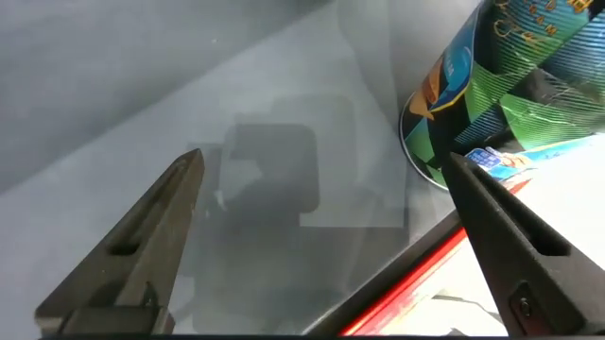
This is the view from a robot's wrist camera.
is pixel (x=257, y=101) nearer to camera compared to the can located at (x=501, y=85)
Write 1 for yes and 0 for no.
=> 0
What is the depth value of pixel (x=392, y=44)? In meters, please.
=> It's 0.187 meters away.
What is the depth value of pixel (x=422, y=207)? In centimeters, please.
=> Looks like 15.2 centimeters.
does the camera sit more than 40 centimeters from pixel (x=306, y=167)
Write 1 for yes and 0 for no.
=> 0
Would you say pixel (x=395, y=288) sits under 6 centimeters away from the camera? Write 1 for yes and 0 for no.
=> 0
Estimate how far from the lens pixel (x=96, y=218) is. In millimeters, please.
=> 155 millimeters, roughly.
